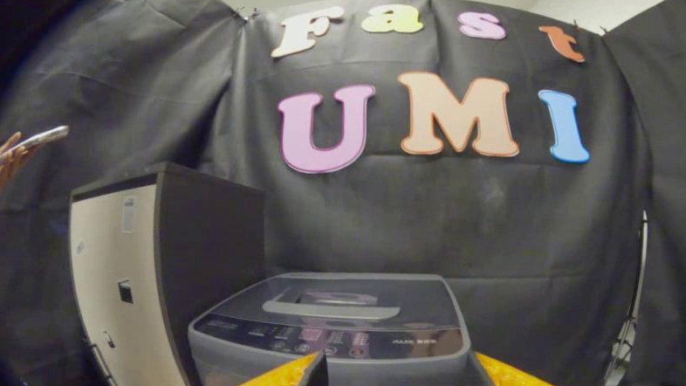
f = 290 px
<question>Guess how far the stand pole at [634, 306] is from the lens. Report lengths in centimetres.</question>
<answer>51.9</answer>
<question>Guess how far the spot at [528, 83] is from the lens. Report lengths in centimetres.</question>
<answer>71.6</answer>
<question>Guess how far the spot at [208, 165] is from the lens. Report lengths in centimetres.</question>
<answer>89.3</answer>
<question>Guess how far the spot at [520, 161] is from the lens. Report lengths in centimetres.</question>
<answer>68.6</answer>
<question>Guess how far the spot at [583, 101] is from the lens. Report lengths in centimetres.</question>
<answer>66.6</answer>
<question>Guess how far the spot at [401, 33] is from the lens. Report lengths in centimetres.</question>
<answer>83.9</answer>
<question>What's the range from the camera to the spot at [456, 49] in centimetres?</question>
<answer>78.1</answer>
<question>Work out how far the spot at [260, 112] is from the camera's viewpoint. Report lengths in centimetres.</question>
<answer>89.9</answer>
